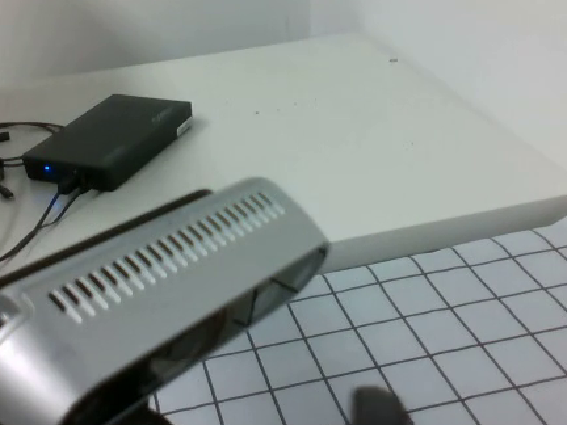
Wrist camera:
Is the surface at (408, 25) nearer the camera than the surface at (433, 222), or is it the reverse?
=> The surface at (433, 222).
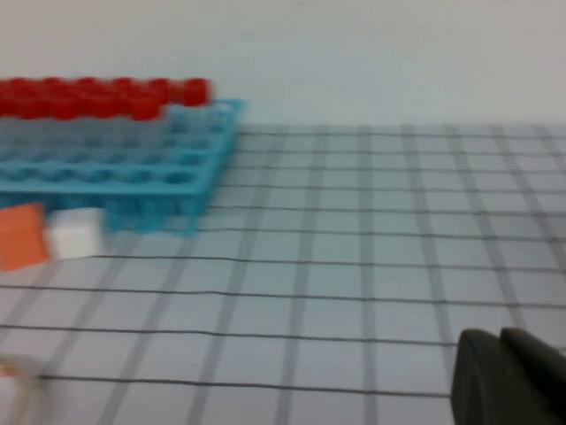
Is the surface at (272, 34) nearer the camera than the surface at (146, 352), or is it the reverse?
=> The surface at (146, 352).
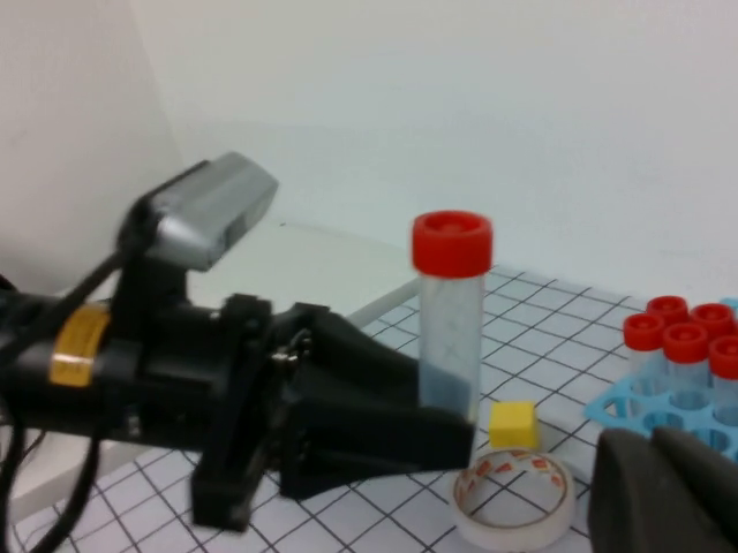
Is the surface at (507, 245) nearer the camera than the surface at (137, 127), or is it the reverse?
=> The surface at (507, 245).
